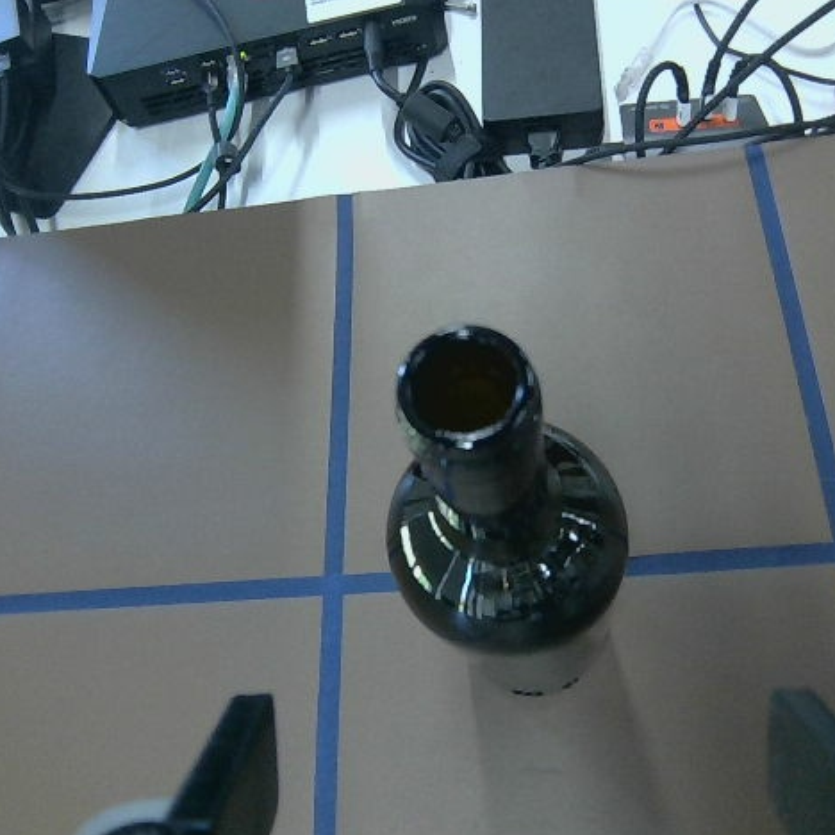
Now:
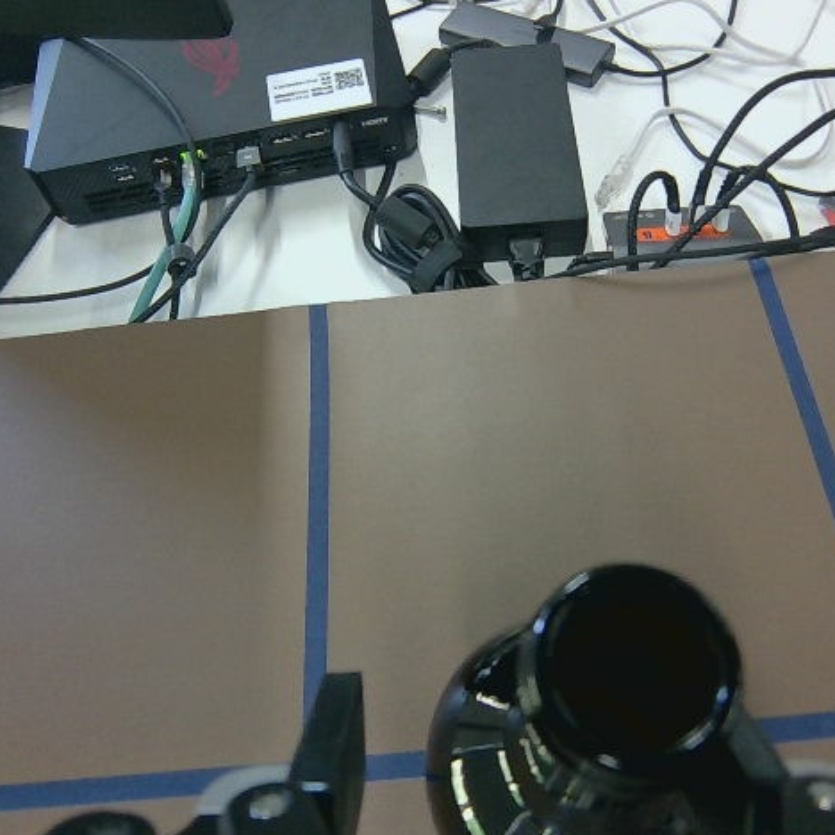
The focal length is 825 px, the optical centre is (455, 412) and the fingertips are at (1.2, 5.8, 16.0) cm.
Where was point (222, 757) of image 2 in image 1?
[259, 572]
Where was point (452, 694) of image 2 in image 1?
[403, 482]
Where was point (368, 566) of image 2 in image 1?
[382, 423]
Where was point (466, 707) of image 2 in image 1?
[413, 489]
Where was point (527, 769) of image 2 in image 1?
[447, 523]
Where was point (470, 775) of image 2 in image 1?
[414, 538]
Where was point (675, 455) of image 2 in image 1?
[660, 326]
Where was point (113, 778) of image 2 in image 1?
[172, 587]
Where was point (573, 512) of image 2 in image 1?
[565, 376]
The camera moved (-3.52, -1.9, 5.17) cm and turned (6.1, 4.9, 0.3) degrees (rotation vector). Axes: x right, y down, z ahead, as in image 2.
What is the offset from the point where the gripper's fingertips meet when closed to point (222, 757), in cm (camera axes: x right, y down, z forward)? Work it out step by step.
In image 1: (259, 572)
Lens distortion: small
Corrected for the turn = (259, 572) rotated by (-6.1, -4.9, -0.3) degrees = (177, 672)
Shift in y = 672 − 757 = -85 px
Pixels from centre = 672 − 412 = 260 px
Depth = (focal length × move down − pixels from centre × move ahead) / shift = (825 × (-1.9) − 260 × 5.17) / (-85) = (-1567.5 − 1344.2) / (-85) = -2911.7 / (-85) = 34.3 cm
Right of the camera = (x − centre x) × depth / focal length = (222 − 455) × 34.3 / 825 = -9.7 cm
Down from the camera = (y − centre y) × depth / focal length = (757 − 412) × 34.3 / 825 = 14.3 cm
From the fingertips = (right, down, depth) − fingertips = (-9.7, 14.3, 34.3) − (1.2, 5.8, 16.0) = (-10.9, 8.5, 18.3) cm
Between the fingers? no
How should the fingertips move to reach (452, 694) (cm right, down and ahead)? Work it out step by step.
In image 1: (403, 482)
Lens distortion: small
Corrected for the turn = (403, 482) rotated by (-6.1, -4.9, -0.3) degrees = (331, 573)
Shift in x = 331 − 452 = -121 px
Pixels from centre = 331 − 455 = -124 px
Depth = (focal length × move right − pixels from centre × move ahead) / shift = (825 × (-3.52) − (-124) × 5.17) / (-121) = (-2904 − (-641.08)) / (-121) = -2262.92 / (-121) = 18.7 cm
Right of the camera = (x − centre x) × depth / focal length = (452 − 455) × 18.7 / 825 = -0.1 cm
Down from the camera = (y − centre y) × depth / focal length = (694 − 412) × 18.7 / 825 = 6.4 cm
From the fingertips = (right, down, depth) − fingertips = (-0.1, 6.4, 18.7) − (1.2, 5.8, 16.0) = (-1.3, 0.6, 2.7) cm
Between the fingers? no
